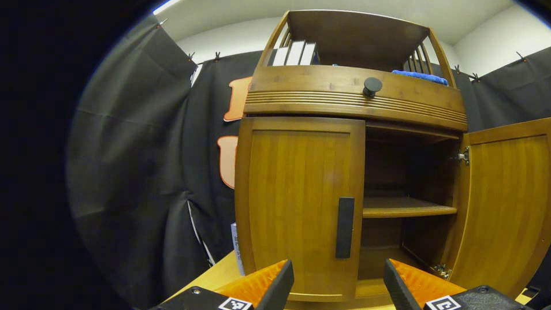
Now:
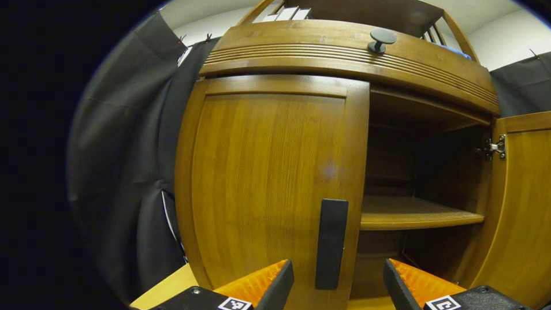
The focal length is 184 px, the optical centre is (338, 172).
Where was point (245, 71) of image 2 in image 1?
[280, 113]
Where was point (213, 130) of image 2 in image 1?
[263, 156]
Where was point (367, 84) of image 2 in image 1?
[363, 122]
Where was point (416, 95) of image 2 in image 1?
[397, 125]
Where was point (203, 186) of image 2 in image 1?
[257, 194]
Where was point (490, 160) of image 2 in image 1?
[459, 166]
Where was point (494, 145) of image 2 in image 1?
[461, 155]
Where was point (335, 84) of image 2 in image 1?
[342, 123]
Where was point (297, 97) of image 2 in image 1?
[318, 134]
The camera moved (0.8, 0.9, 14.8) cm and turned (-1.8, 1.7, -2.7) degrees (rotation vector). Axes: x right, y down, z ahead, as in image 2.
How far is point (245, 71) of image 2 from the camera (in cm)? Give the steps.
In image 1: (280, 113)
Lens distortion: too large to triangulate
Depth ≈ 21.1 cm
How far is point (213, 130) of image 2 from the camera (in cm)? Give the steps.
In image 1: (263, 156)
Lens distortion: too large to triangulate
Depth ≈ 20.8 cm
